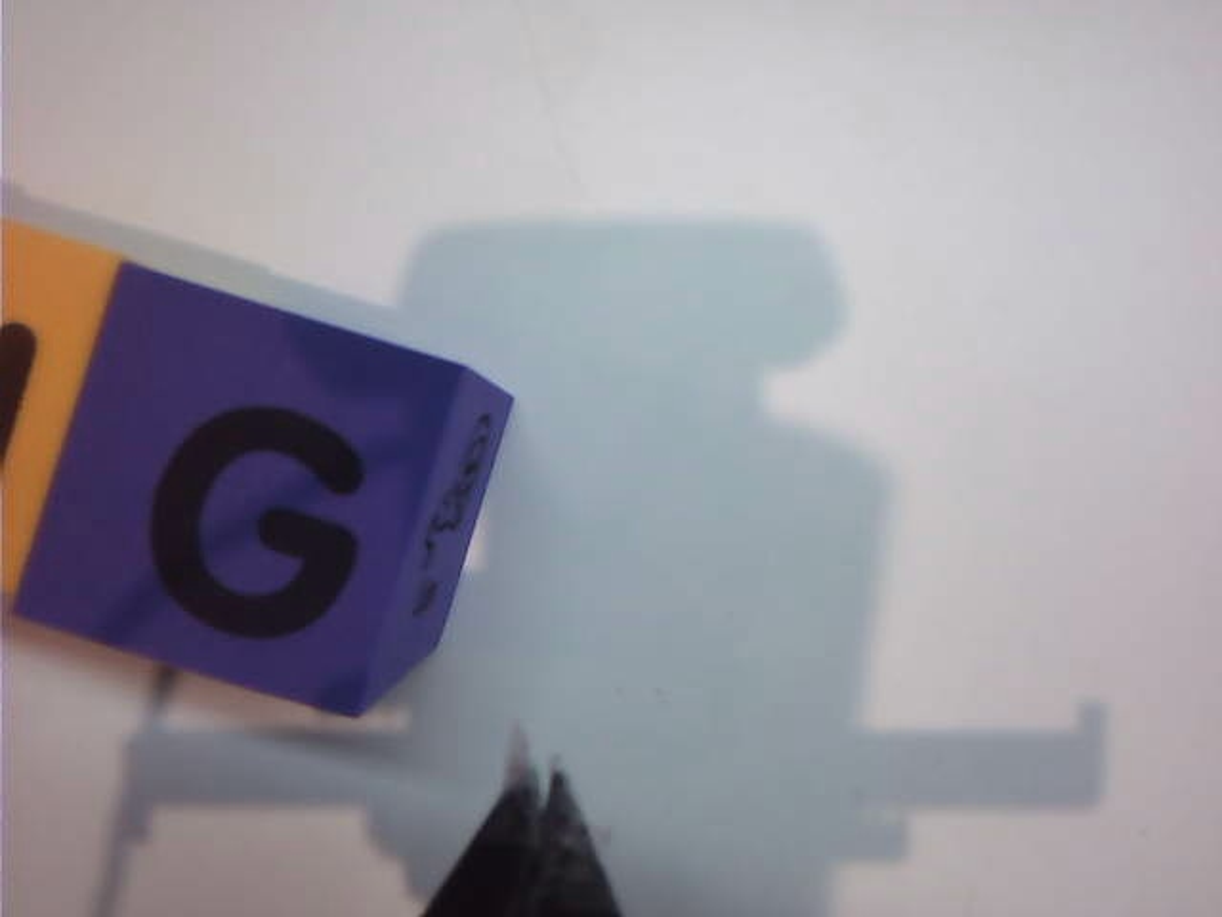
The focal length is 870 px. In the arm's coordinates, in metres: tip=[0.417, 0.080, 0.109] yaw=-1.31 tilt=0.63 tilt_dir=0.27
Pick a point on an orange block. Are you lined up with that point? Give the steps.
Orange block: at (58, 277)
Going straight down, the gripper lands at: (582, 676)
Gap right in the image ≈ -0.073 m
Gap up in the image ≈ 0.063 m
Image right, in the arm's axes = (cos(yaw), sin(yaw)) = (cos(-1.31), sin(-1.31)) = (0.258, -0.966)
Image up, in the arm's axes = (-sin(yaw), cos(yaw)) = (0.966, 0.258)
Move = gap right * image right + gap up * image up = -0.073 * (0.258, -0.966) + 0.063 * (0.966, 0.258) = (0.042, 0.087) m
New position = tip + move = (0.417, 0.080) + (0.042, 0.087) = (0.459, 0.167) m
Length of the move = sqrt(0.042^2 + 0.087^2) = 0.097 m
Lined up (within 0.02 m)? 0.097 >= 0.02, so no
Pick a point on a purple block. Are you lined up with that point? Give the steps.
Purple block: at (270, 486)
Going straight down, the gripper lands at: (582, 676)
Gap right in the image ≈ -0.042 m
Gap up in the image ≈ 0.034 m
Image right, in the arm's axes = (cos(yaw), sin(yaw)) = (cos(-1.31), sin(-1.31)) = (0.258, -0.966)
Image up, in the arm's axes = (-sin(yaw), cos(yaw)) = (0.966, 0.258)
Move = gap right * image right + gap up * image up = -0.042 * (0.258, -0.966) + 0.034 * (0.966, 0.258) = (0.022, 0.049) m
New position = tip + move = (0.417, 0.080) + (0.022, 0.049) = (0.439, 0.129) m
Length of the move = sqrt(0.022^2 + 0.049^2) = 0.054 m
Lined up (within 0.02 m)? 0.054 >= 0.02, so no
